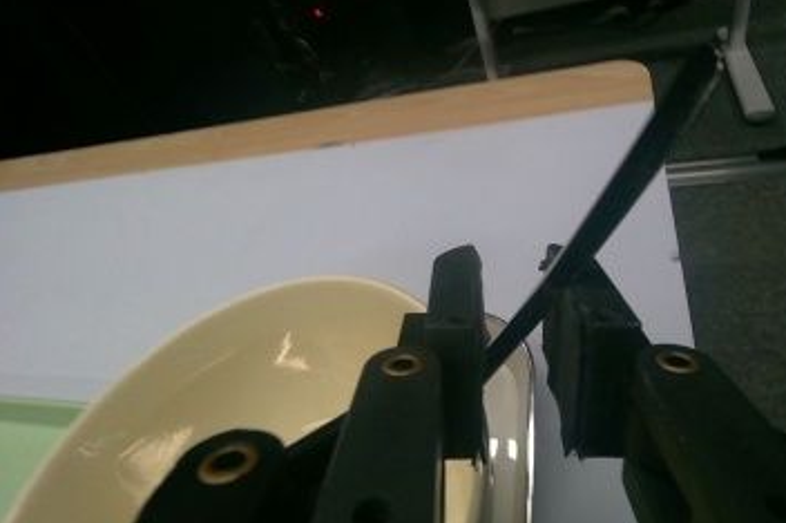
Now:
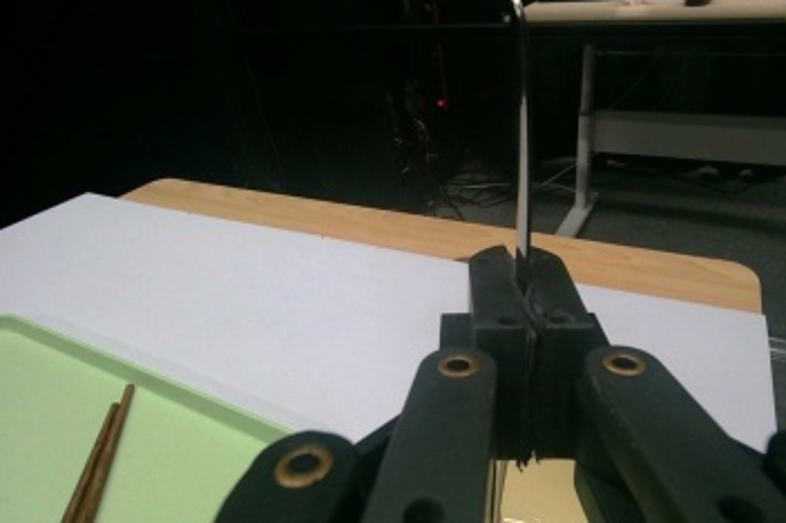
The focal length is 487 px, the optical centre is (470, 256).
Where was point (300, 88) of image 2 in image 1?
[143, 33]
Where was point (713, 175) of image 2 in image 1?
[623, 14]
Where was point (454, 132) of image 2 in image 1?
[343, 42]
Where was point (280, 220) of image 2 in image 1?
[103, 171]
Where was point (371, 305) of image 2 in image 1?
[198, 229]
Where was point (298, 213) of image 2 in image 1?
[124, 158]
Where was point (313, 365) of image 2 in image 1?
[128, 318]
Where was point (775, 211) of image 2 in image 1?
[692, 34]
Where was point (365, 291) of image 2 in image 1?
[191, 217]
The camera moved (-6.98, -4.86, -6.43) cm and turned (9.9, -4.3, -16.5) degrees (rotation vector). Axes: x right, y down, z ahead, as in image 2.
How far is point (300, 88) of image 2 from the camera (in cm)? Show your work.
Match in image 1: (143, 33)
Lens distortion: small
With the camera's turn undone = (143, 33) rotated by (-9.9, 4.3, 16.5) degrees = (270, 66)
Parallax in x = 270 - 300 = -30 px
Pixels from centre = 270 - 470 = -200 px
Depth = (focal length × move right - pixels from centre × move ahead) / parallax = (487 × (-6.98) - (-200) × (-6.43)) / (-30) = (-3399.26 - 1286) / (-30) = -4685.26 / (-30) = 156.2 cm
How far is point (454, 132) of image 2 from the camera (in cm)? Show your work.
Match in image 1: (343, 42)
Lens distortion: small
With the camera's turn undone = (343, 42) rotated by (-9.9, 4.3, 16.5) degrees = (437, 117)
Parallax in x = 437 - 454 = -17 px
Pixels from centre = 437 - 470 = -33 px
Depth = (focal length × move right - pixels from centre × move ahead) / parallax = (487 × (-6.98) - (-33) × (-6.43)) / (-17) = (-3399.26 - 212.19) / (-17) = -3611.45 / (-17) = 212.4 cm
